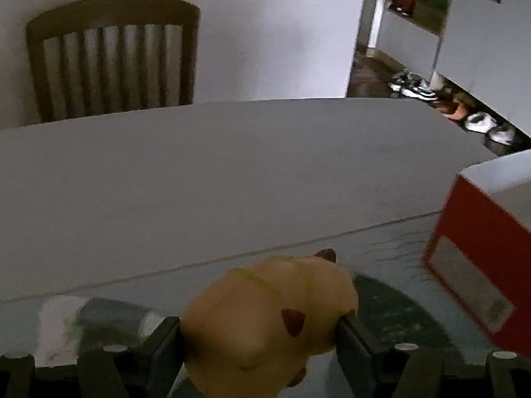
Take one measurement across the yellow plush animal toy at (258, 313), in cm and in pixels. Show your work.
Actual size ≈ 4.0 cm
Edges: (221, 277), (308, 362)
Size in the image = sqrt((308 - 221)^2 + (362 - 277)^2) = 122 px
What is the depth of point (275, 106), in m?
0.656
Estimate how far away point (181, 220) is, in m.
0.447
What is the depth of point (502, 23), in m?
2.006
